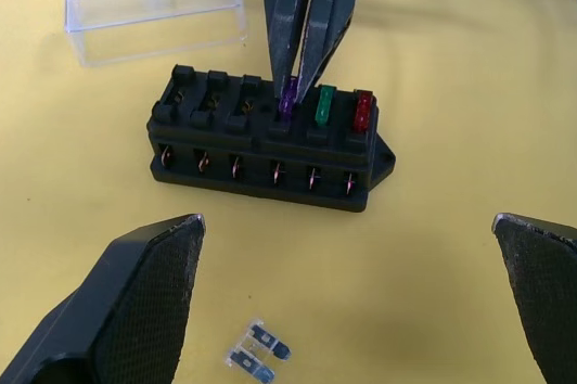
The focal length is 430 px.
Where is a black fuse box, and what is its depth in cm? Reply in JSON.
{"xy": [218, 132], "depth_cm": 17.2}
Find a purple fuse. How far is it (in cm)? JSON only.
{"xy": [285, 107], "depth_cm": 17.2}
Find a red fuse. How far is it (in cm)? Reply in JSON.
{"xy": [360, 124], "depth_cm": 16.5}
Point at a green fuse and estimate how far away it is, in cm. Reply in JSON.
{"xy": [327, 91], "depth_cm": 17.3}
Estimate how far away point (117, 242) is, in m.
0.075
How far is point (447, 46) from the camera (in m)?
0.246
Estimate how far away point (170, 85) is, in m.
0.184
